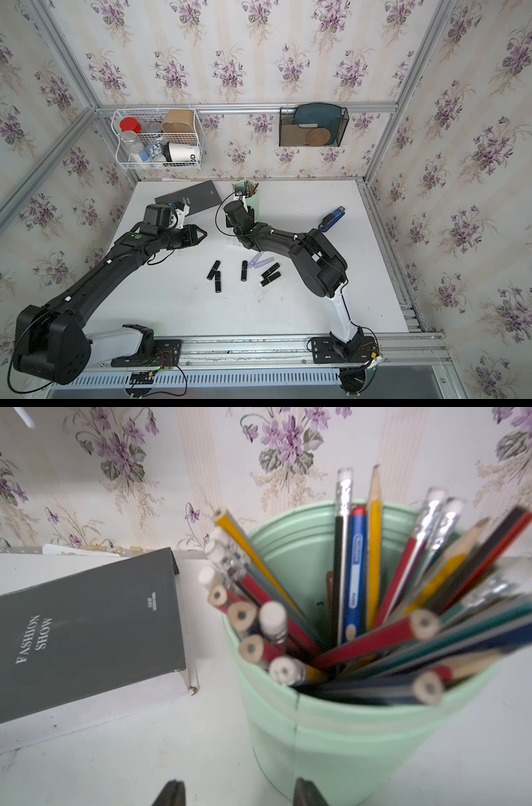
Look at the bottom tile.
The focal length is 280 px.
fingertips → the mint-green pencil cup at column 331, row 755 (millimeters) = 36
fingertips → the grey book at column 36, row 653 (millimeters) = 252
